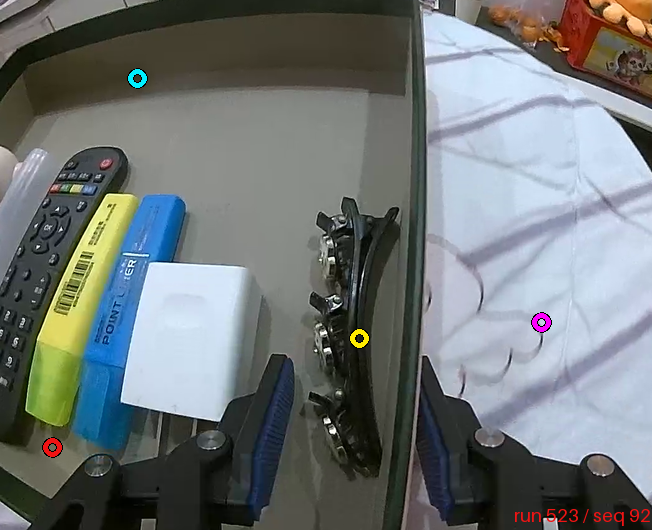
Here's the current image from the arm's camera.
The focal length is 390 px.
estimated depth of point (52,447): 118 millimeters
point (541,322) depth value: 131 millimeters
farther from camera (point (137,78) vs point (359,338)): point (137,78)
